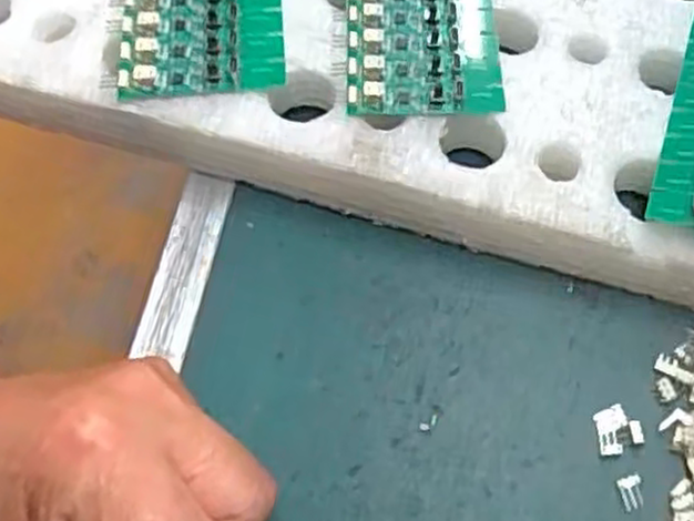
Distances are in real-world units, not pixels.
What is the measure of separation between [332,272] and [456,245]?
0.162ft

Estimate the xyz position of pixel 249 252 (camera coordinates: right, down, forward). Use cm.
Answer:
(-3.6, -0.5, 33.4)

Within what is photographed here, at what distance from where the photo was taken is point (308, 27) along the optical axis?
341mm

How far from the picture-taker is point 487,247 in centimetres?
32.1

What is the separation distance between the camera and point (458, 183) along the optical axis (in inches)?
11.83

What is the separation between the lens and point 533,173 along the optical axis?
0.996ft

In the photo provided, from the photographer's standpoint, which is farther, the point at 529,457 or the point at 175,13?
the point at 175,13

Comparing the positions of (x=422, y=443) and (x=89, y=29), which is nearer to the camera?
(x=422, y=443)

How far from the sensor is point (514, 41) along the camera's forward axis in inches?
13.39

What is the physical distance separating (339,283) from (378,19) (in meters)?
0.11

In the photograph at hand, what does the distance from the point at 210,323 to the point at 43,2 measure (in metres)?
0.15

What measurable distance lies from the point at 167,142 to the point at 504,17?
0.15m

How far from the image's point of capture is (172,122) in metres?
0.32

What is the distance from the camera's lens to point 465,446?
0.968ft

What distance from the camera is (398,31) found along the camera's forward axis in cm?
33.1

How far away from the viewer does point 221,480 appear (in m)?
0.24

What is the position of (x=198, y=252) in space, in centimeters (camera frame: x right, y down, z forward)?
(-5.5, -0.5, 33.5)

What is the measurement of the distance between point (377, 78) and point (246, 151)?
0.188ft

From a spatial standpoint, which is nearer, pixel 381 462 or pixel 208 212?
pixel 381 462

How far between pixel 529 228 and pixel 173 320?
135 mm

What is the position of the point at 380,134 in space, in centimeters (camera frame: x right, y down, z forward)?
(1.3, -4.8, 31.2)
